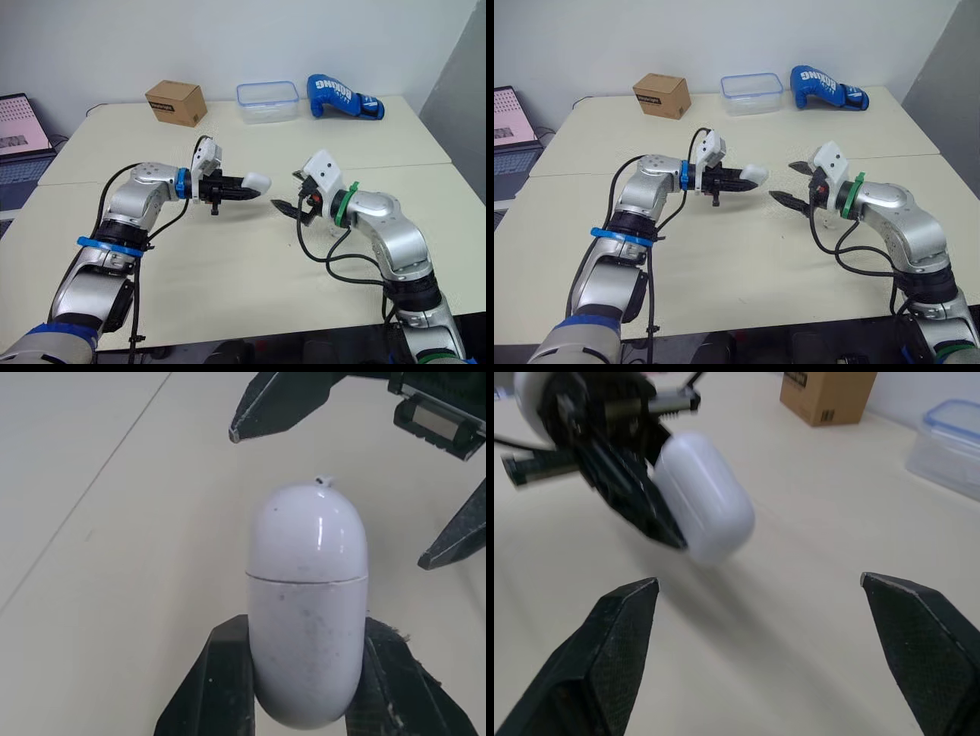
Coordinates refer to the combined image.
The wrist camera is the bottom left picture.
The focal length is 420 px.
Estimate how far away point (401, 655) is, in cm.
7.1
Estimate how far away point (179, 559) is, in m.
0.282
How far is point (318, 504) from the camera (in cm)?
7.0
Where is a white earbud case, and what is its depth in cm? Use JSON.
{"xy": [306, 604], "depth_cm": 6.6}
